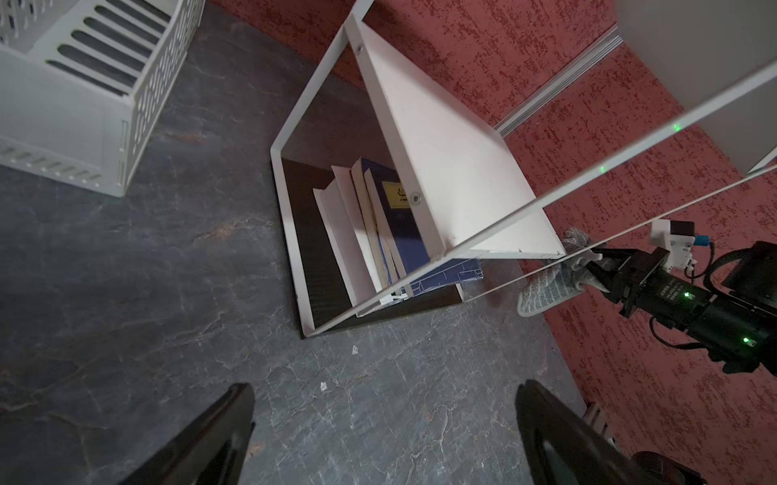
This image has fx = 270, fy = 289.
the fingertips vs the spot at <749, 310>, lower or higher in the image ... lower
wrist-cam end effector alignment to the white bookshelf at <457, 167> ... right by 59 mm; up by 37 mm
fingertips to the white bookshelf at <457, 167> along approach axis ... 162 mm
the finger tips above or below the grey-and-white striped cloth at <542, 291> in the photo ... below
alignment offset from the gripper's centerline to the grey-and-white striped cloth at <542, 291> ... right by 261 mm; down by 187 mm
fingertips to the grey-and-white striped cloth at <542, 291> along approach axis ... 306 mm
